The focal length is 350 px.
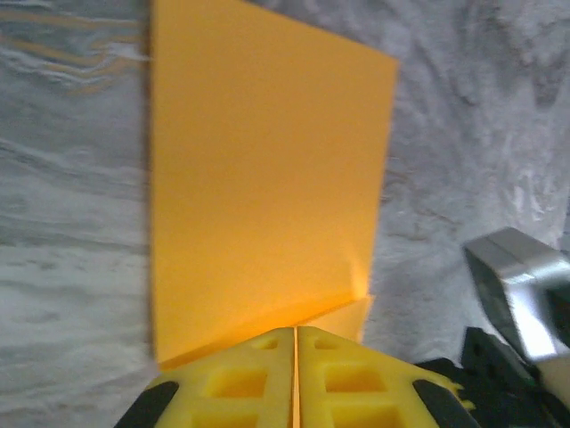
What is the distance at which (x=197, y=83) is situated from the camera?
0.315 ft

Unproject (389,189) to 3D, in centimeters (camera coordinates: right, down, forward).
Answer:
(4.8, -1.2, 16.9)

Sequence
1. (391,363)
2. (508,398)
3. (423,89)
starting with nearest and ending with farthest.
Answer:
(391,363), (508,398), (423,89)

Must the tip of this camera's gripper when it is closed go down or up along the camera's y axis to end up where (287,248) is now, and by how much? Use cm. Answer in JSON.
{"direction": "up", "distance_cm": 2.3}

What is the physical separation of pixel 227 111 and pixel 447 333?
23.0 cm

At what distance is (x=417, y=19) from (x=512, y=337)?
0.145 m

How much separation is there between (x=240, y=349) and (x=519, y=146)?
311 millimetres

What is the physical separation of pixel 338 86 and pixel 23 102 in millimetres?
100

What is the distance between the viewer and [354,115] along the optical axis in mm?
142

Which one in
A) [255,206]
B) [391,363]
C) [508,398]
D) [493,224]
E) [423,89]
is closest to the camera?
[391,363]

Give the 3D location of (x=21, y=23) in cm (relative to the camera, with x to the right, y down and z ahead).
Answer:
(-5.4, -3.8, 7.0)

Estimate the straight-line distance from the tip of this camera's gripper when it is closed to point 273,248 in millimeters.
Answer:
40

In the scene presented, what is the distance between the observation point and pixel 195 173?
10.0 centimetres

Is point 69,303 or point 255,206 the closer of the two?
point 69,303

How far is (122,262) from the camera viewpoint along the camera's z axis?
90mm

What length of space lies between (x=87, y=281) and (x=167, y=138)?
0.041 meters

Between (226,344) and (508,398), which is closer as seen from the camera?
(226,344)

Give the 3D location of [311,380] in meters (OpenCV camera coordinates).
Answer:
(0.004, 0.030, 0.064)

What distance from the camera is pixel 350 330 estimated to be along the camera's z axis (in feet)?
0.530

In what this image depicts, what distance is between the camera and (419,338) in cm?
21.9

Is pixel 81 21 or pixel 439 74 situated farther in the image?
pixel 439 74

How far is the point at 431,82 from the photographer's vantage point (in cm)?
18.0

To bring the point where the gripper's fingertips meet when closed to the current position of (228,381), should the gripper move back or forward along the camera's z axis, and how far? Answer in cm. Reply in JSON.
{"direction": "back", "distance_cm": 2.1}

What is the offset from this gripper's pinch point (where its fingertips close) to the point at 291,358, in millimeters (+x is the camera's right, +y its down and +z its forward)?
(-1, -5, -20)

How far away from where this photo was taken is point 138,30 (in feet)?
0.276

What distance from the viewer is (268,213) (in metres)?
0.120
